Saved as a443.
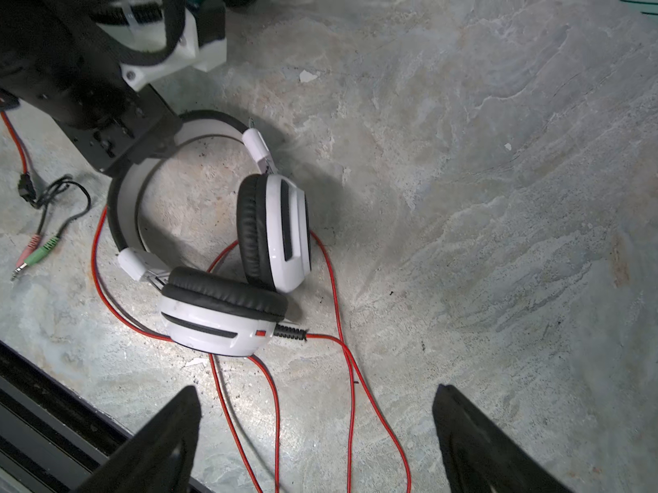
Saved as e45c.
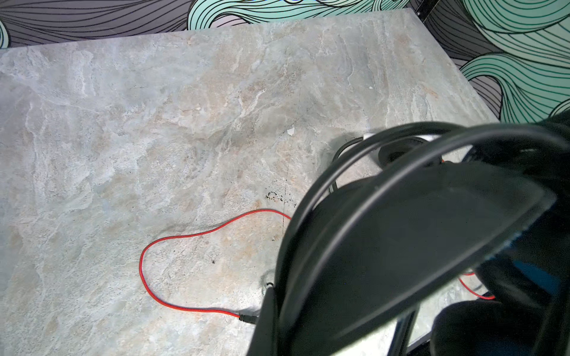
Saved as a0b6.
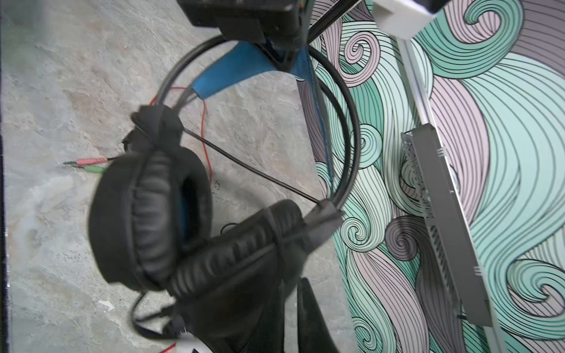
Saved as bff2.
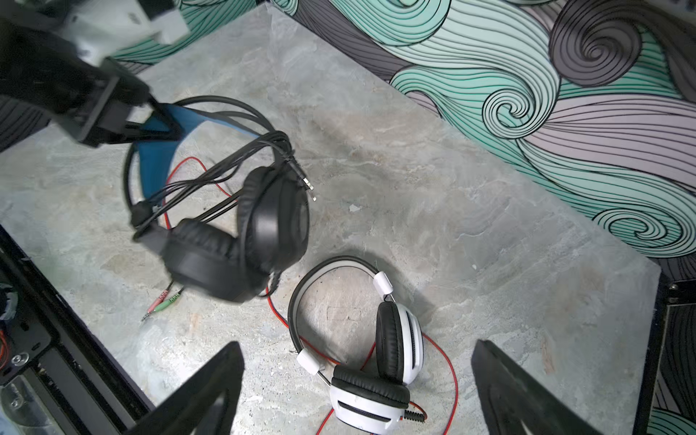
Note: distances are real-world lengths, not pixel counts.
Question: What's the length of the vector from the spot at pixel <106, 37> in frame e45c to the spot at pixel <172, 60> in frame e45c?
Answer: They're about 15.5 centimeters apart.

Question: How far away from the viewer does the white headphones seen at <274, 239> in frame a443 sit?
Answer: About 20.9 centimeters.

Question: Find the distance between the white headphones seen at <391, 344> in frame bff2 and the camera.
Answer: Close to 30.6 centimeters.

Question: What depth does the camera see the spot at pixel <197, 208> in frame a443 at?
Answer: Looks like 29.4 centimeters.

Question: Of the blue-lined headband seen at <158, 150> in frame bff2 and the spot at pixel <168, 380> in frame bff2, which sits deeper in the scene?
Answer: The farther one is the spot at pixel <168, 380> in frame bff2.

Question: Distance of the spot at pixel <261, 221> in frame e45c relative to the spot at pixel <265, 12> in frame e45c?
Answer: It's about 50.9 centimeters.

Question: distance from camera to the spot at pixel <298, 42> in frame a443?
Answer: Looks like 32.8 centimeters.

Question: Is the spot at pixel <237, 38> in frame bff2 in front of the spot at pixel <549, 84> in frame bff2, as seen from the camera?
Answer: No.

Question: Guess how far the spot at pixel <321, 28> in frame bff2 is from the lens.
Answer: 66.3 centimeters from the camera.

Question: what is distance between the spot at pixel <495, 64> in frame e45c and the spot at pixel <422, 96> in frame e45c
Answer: Estimated: 26.7 centimeters.

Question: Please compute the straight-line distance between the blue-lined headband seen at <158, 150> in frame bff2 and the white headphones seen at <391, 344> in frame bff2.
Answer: Best guess: 34.9 centimeters.

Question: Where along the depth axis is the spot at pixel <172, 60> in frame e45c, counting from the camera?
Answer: Roughly 43.5 centimeters.

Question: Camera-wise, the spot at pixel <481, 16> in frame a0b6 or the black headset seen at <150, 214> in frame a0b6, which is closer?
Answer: The black headset seen at <150, 214> in frame a0b6.

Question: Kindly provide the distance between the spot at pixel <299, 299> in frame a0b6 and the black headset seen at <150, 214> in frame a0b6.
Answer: 10.0 centimeters

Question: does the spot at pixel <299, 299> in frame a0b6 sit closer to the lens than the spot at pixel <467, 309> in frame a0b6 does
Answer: Yes.

